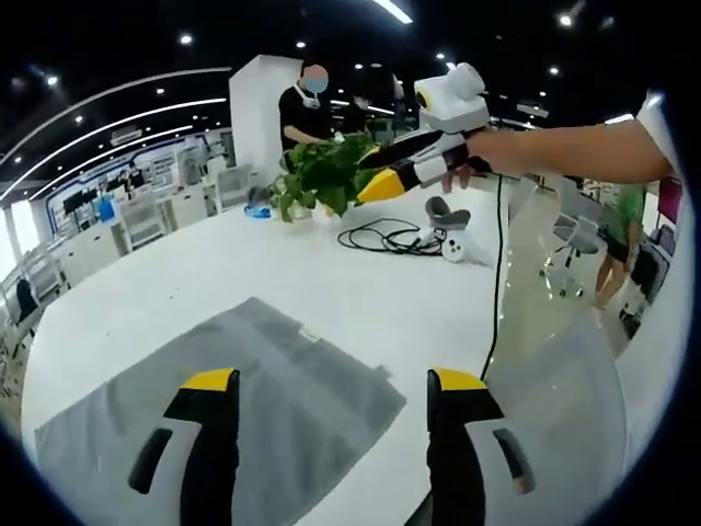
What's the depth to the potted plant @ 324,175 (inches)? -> Estimated at 25in.
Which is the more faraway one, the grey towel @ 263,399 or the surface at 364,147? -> It's the surface at 364,147.
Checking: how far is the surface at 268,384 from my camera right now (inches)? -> Close to 11in.
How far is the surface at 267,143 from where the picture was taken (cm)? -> It's roughly 278cm from the lens.
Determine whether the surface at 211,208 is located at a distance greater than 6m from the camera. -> No
